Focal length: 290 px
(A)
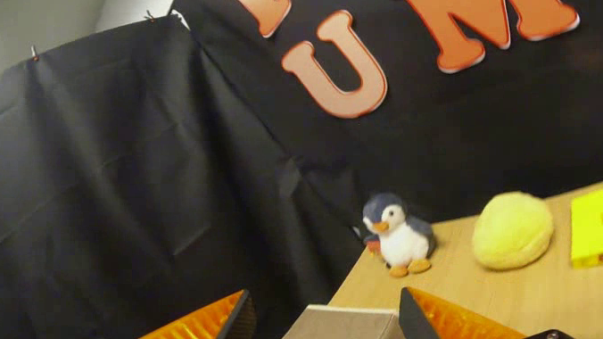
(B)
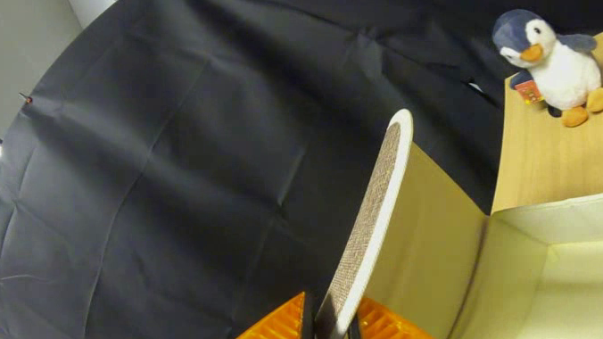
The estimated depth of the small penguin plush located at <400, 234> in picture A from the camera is 0.63 m.
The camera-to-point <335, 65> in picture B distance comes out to 0.82 m.
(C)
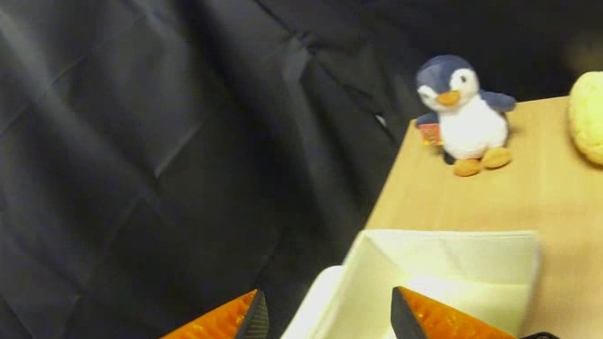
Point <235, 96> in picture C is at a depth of 0.81 m.
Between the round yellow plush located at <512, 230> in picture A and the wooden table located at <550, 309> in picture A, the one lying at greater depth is the round yellow plush.
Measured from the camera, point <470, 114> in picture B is 0.82 m away.
